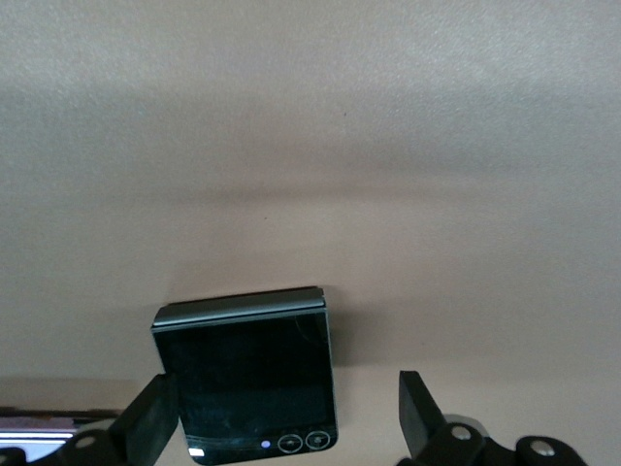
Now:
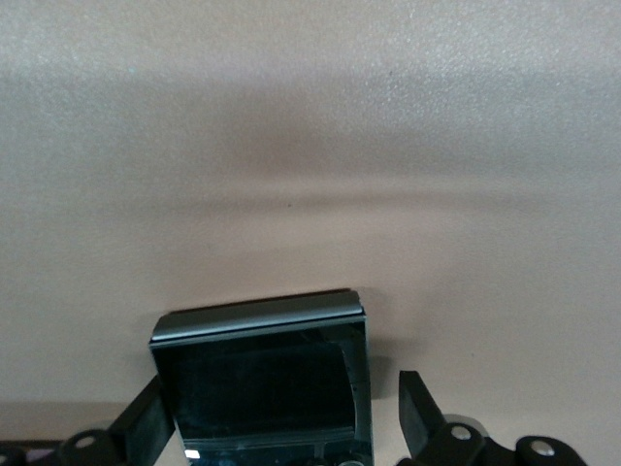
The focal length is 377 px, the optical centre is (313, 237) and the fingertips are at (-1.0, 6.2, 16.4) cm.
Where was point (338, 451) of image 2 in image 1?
[307, 423]
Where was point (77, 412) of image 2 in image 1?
[86, 385]
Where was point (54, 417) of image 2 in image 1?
[67, 390]
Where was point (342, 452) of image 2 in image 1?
[311, 424]
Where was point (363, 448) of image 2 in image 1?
[328, 419]
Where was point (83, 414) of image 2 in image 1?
[92, 387]
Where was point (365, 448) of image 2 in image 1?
[329, 419]
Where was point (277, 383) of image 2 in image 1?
[256, 362]
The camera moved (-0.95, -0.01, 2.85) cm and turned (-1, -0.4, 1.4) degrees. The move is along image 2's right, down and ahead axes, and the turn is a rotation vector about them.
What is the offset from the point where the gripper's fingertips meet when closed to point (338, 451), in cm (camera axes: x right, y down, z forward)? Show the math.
Same point in image 1: (307, 423)
Lens distortion: small
With the camera's turn undone = (307, 423) rotated by (1, 0.4, -1.4) degrees = (314, 415)
Disparity in y = 415 - 451 = -36 px
Pixels from centre = 415 - 237 = 178 px
Depth = (focal length * move down - pixels from centre * move ahead) / disparity = (377 * (-0.01) - 178 * 2.85) / (-36) = (-3.77 - 507.3) / (-36) = -511.07 / (-36) = 14.2 cm
Right of the camera = (x - centre x) * depth / focal length = (338 - 313) * 14.2 / 377 = 0.9 cm
Down from the camera = (y - centre y) * depth / focal length = (451 - 237) * 14.2 / 377 = 8.1 cm
Offset = (right, down, depth) - fingertips = (0.9, 8.1, 14.2) - (-1.0, 6.2, 16.4) = (1.9, 1.9, -2.2) cm
Would the fingertips close on that exact spot? maybe
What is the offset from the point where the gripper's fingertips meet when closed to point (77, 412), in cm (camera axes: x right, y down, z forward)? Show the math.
Same point in image 1: (86, 385)
Lens distortion: small
With the camera's turn undone = (86, 385) rotated by (1, 0.4, -1.4) degrees = (95, 382)
Disparity in y = 382 - 412 = -30 px
Pixels from centre = 382 - 237 = 145 px
Depth = (focal length * move down - pixels from centre * move ahead) / disparity = (377 * (-0.01) - 145 * 2.85) / (-30) = (-3.77 - 413.25) / (-30) = -417.02 / (-30) = 13.9 cm
Right of the camera = (x - centre x) * depth / focal length = (77 - 313) * 13.9 / 377 = -8.7 cm
Down from the camera = (y - centre y) * depth / focal length = (412 - 237) * 13.9 / 377 = 6.5 cm
Offset = (right, down, depth) - fingertips = (-8.7, 6.5, 13.9) - (-1.0, 6.2, 16.4) = (-7.7, 0.3, -2.5) cm
Would the fingertips close on that exact spot? no
